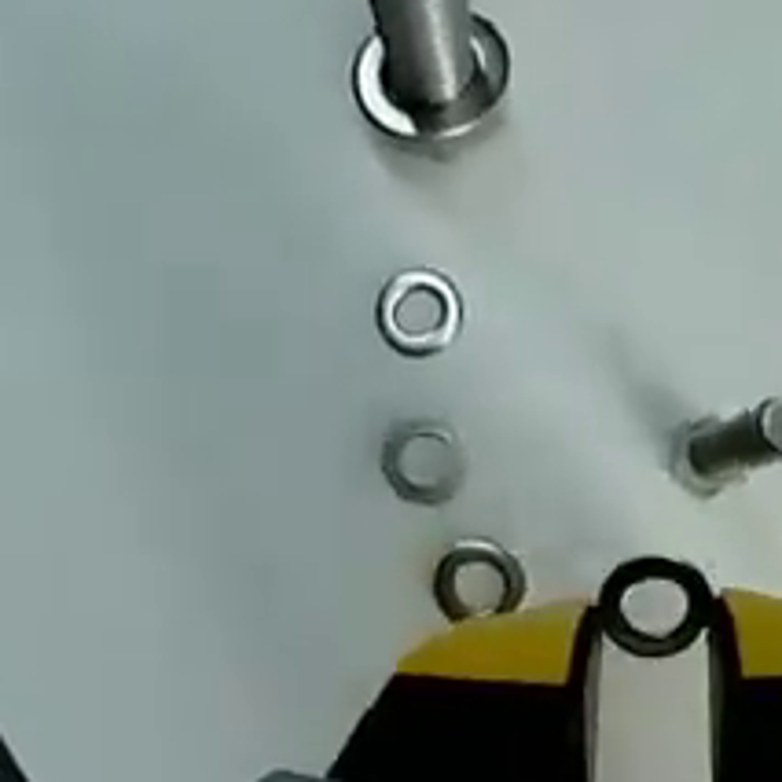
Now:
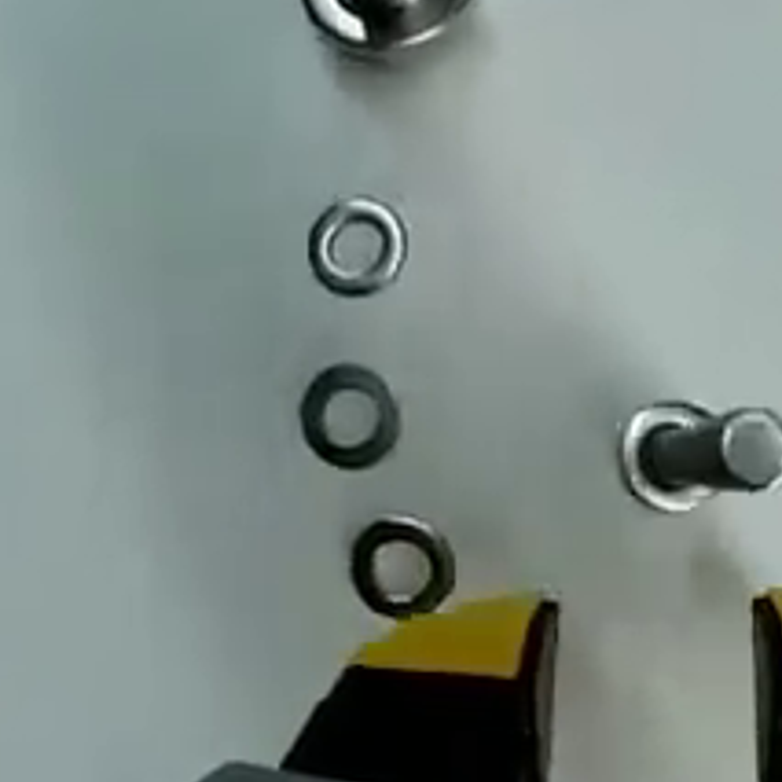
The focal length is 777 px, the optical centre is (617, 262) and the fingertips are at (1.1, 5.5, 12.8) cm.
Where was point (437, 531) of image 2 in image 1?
[507, 550]
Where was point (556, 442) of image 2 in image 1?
[605, 457]
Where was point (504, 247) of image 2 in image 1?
[548, 301]
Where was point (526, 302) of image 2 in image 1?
[571, 345]
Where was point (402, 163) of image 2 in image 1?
[453, 238]
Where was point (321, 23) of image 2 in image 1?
[369, 116]
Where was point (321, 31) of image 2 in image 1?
[369, 122]
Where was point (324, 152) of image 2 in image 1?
[380, 231]
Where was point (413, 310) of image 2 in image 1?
[472, 360]
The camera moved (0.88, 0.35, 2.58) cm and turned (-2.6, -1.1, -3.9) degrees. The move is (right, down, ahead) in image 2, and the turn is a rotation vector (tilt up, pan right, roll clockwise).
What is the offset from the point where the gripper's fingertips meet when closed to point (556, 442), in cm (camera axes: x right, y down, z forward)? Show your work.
Match in image 1: (605, 457)
Lens distortion: small
With the camera's turn undone = (605, 457) rotated by (2.6, 1.1, 3.9) degrees = (608, 419)
Parallax in x = 608 - 556 = 52 px
Pixels from centre = 608 - 617 = -9 px
Depth = (focal length × move right - pixels from centre × move ahead) / parallax = (777 × 0.88 - (-9) × 2.58) / 52 = (683.76 - (-23.22)) / 52 = 706.98 / 52 = 13.6 cm
Right of the camera = (x - centre x) × depth / focal length = (556 - 617) × 13.6 / 777 = -1.1 cm
Down from the camera = (y - centre y) × depth / focal length = (442 - 262) × 13.6 / 777 = 3.2 cm
From the fingertips = (right, down, depth) - fingertips = (-1.1, 3.2, 13.6) - (1.1, 5.5, 12.8) = (-2.2, -2.3, 0.8) cm
Between the fingers? no
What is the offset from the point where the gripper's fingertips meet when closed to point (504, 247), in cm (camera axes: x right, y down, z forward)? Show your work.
Match in image 1: (548, 301)
Lens distortion: small
With the camera's turn undone = (548, 301) rotated by (2.6, 1.1, 3.9) degrees = (562, 261)
Parallax in x = 562 - 504 = 58 px
Pixels from centre = 562 - 617 = -55 px
Depth = (focal length × move right - pixels from centre × move ahead) / parallax = (777 × 0.88 - (-55) × 2.58) / 58 = (683.76 - (-141.9)) / 58 = 825.66 / 58 = 14.2 cm
Right of the camera = (x - centre x) × depth / focal length = (504 - 617) × 14.2 / 777 = -2.1 cm
Down from the camera = (y - centre y) × depth / focal length = (247 - 262) × 14.2 / 777 = -0.3 cm
From the fingertips = (right, down, depth) - fingertips = (-2.1, -0.3, 14.2) - (1.1, 5.5, 12.8) = (-3.2, -5.8, 1.4) cm
Between the fingers? no
